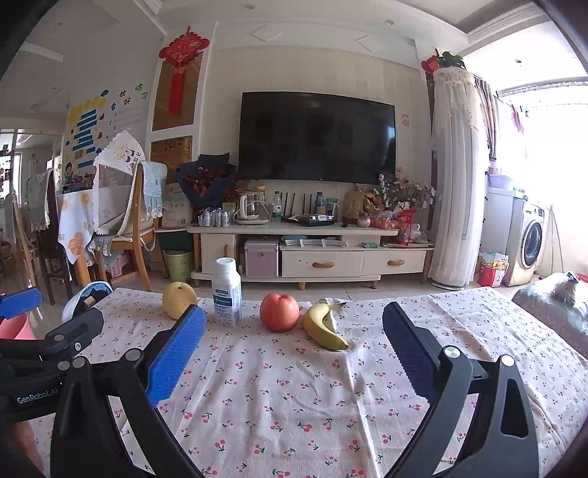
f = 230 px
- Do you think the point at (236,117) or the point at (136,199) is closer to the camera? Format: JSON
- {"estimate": "point at (136,199)"}
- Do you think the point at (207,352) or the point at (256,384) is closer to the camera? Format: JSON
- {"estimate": "point at (256,384)"}
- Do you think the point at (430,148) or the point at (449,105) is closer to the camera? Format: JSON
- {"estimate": "point at (449,105)"}
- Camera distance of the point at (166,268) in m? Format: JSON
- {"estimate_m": 1.593}
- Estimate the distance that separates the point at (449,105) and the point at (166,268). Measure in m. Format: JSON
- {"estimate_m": 2.556}
